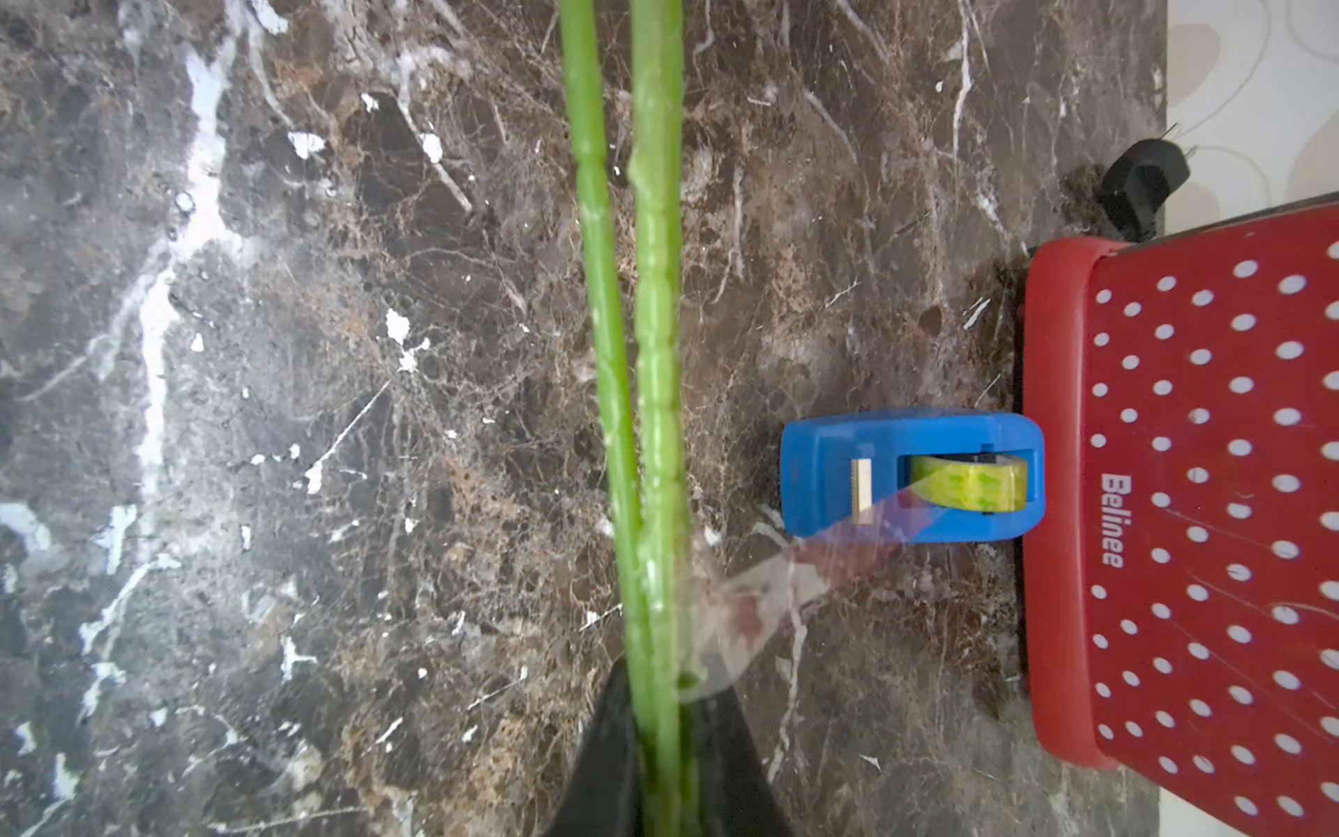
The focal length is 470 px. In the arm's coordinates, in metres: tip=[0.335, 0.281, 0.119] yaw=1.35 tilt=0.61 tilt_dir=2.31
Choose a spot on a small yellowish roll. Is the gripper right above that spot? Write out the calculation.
Small yellowish roll: pixel (971, 483)
Spot straight below the gripper: (575, 552)
Error right in the image ≈ 0.152 m
Error up in the image ≈ 0.029 m
Image right, in the arm's axes = (cos(yaw), sin(yaw)) = (cos(1.35), sin(1.35)) = (0.219, 0.976)
Image up, in the arm's axes = (-sin(yaw), cos(yaw)) = (-0.976, 0.219)
Move = error right * image right + error up * image up = 0.152 * (0.219, 0.976) + 0.029 * (-0.976, 0.219) = (0.005, 0.155) m
New position = tip + move = (0.335, 0.281) + (0.005, 0.155) = (0.340, 0.436) m
Length of the move = sqrt(0.005^2 + 0.155^2) = 0.155 m
Lined up (within 0.02 m)? 0.155 >= 0.02, so no
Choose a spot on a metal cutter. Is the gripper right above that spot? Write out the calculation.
Metal cutter: pixel (861, 483)
Spot straight below the gripper: (575, 552)
Error right in the image ≈ 0.106 m
Error up in the image ≈ 0.029 m
Image right, in the arm's axes = (cos(yaw), sin(yaw)) = (cos(1.35), sin(1.35)) = (0.219, 0.976)
Image up, in the arm's axes = (-sin(yaw), cos(yaw)) = (-0.976, 0.219)
Move = error right * image right + error up * image up = 0.106 * (0.219, 0.976) + 0.029 * (-0.976, 0.219) = (-0.005, 0.110) m
New position = tip + move = (0.335, 0.281) + (-0.005, 0.110) = (0.330, 0.391) m
Length of the move = sqrt((-0.005)^2 + 0.110^2) = 0.110 m
Lined up (within 0.02 m)? 0.110 >= 0.02, so no
